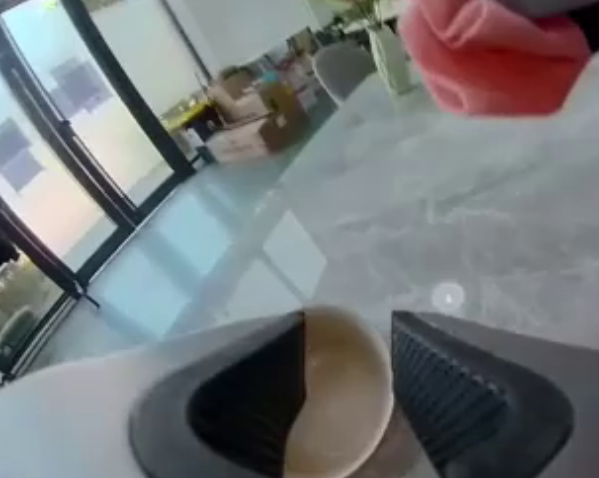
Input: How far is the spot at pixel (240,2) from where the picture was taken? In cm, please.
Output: 287.6
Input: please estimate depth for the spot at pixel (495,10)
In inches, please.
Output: 3.0
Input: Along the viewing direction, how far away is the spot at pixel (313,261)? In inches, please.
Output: 13.5
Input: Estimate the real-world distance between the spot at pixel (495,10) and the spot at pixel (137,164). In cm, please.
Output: 314.4
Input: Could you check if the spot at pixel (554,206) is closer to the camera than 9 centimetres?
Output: No.
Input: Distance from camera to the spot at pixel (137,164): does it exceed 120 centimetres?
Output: Yes.
